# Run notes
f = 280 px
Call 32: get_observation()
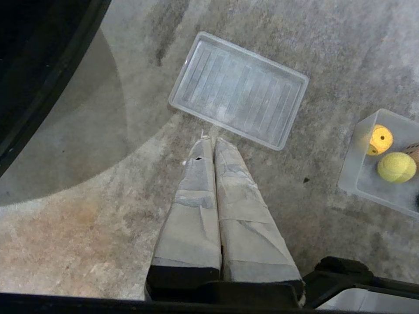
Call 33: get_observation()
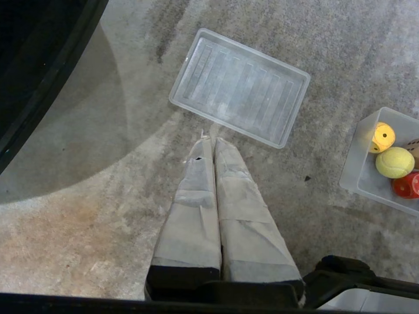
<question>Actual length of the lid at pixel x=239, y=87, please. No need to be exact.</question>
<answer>approx. 11 inches</answer>
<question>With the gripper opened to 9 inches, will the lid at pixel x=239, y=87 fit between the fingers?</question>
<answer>yes</answer>
